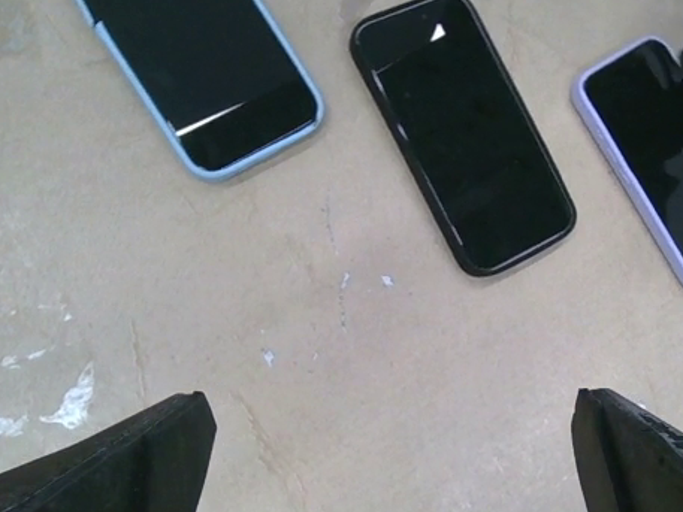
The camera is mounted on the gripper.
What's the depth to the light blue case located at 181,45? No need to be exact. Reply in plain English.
The distance from the camera to the light blue case located at 181,45 is 33 cm.
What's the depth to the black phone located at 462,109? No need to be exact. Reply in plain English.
The distance from the camera to the black phone located at 462,109 is 35 cm.
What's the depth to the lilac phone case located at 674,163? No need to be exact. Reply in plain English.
The distance from the camera to the lilac phone case located at 674,163 is 36 cm.
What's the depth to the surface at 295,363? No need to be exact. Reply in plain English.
The distance from the camera to the surface at 295,363 is 32 cm.
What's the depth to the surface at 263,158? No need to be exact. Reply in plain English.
The distance from the camera to the surface at 263,158 is 33 cm.
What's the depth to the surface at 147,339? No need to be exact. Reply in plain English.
The distance from the camera to the surface at 147,339 is 31 cm.
